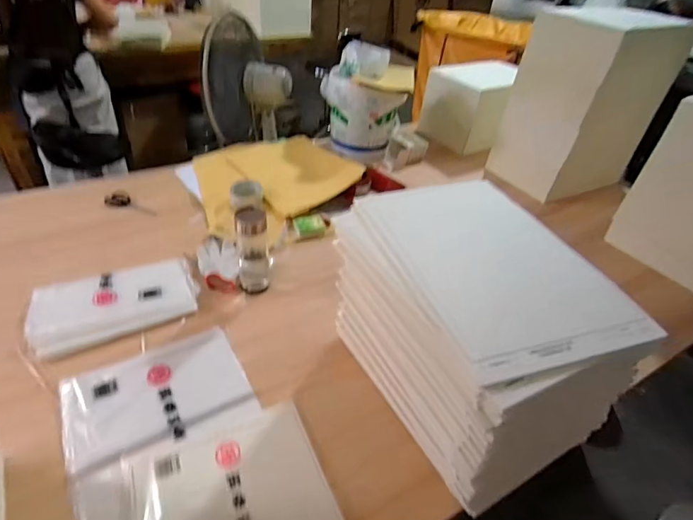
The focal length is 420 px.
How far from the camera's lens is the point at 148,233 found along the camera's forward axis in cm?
109.8

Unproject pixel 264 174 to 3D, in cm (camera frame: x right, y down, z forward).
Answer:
(-25.1, -26.0, 126.9)

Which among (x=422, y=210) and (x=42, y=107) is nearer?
(x=422, y=210)

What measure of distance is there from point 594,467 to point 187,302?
4.898 ft

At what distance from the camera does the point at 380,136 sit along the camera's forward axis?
141.2 cm

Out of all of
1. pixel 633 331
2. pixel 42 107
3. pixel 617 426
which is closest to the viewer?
pixel 633 331

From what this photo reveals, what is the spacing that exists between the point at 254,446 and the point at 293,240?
1.759ft

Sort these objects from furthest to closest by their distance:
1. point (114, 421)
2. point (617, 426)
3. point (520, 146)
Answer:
1. point (617, 426)
2. point (520, 146)
3. point (114, 421)

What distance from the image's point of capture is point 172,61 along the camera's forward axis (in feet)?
8.168

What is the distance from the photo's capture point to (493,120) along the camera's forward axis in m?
1.366

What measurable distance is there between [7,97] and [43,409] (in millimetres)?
2282

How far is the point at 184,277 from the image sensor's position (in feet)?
3.057

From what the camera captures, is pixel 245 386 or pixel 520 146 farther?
pixel 520 146

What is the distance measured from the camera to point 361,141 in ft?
4.592

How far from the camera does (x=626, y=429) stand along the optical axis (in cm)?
151.5

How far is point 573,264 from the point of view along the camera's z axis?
0.615 meters

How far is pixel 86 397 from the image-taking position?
2.319 feet

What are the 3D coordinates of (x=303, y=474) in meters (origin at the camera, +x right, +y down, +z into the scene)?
(-0.066, 0.317, 0.632)

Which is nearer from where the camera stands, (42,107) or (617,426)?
(617,426)

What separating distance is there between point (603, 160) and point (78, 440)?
171.4 centimetres

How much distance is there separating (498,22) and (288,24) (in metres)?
1.248

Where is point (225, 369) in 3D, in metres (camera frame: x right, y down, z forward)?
(-0.225, 0.201, 0.776)

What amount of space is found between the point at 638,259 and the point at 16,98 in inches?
101.86
